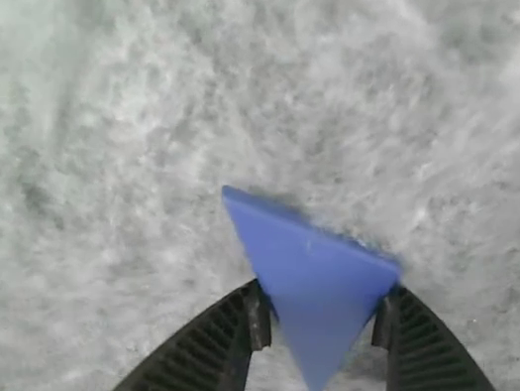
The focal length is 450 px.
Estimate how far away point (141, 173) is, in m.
0.106
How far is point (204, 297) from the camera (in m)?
0.122
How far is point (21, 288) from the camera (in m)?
0.122
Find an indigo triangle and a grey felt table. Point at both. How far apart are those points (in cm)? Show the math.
Indigo triangle: at (311, 269), depth ≈ 11.0 cm
Grey felt table: at (460, 96), depth ≈ 9.6 cm
Difference across the image ≈ 5.0 cm
Depth difference = 11.0 - 9.6 = 1.4 cm
Distance = √(difference across the image² + depth difference²) = √(5.0² + 1.4²) = 5.2 cm
